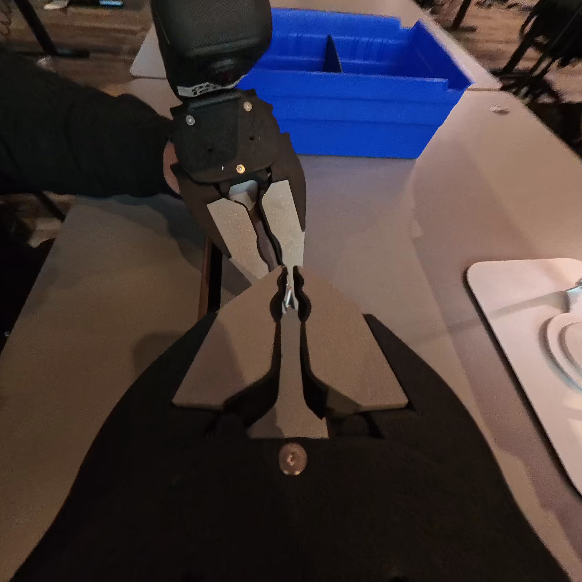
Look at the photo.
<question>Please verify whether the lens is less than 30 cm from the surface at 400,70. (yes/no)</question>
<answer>no</answer>
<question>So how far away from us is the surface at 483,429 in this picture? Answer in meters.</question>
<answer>0.201</answer>
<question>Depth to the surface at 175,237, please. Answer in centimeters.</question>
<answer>27.6</answer>
